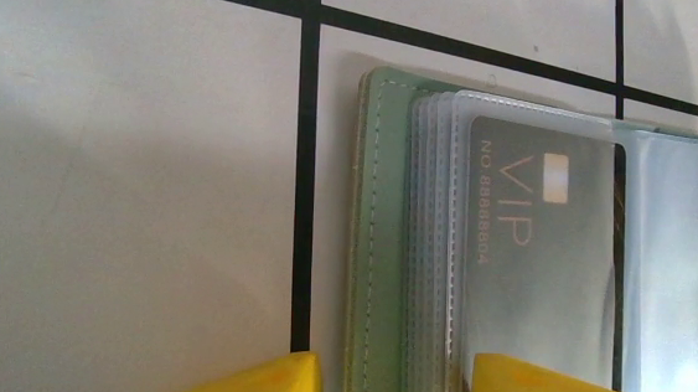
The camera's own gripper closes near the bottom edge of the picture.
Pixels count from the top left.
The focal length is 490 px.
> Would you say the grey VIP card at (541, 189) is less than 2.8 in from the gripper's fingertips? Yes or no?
yes
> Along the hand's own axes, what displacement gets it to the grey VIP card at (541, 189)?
right by 1.3 in, up by 1.0 in and forward by 1.1 in
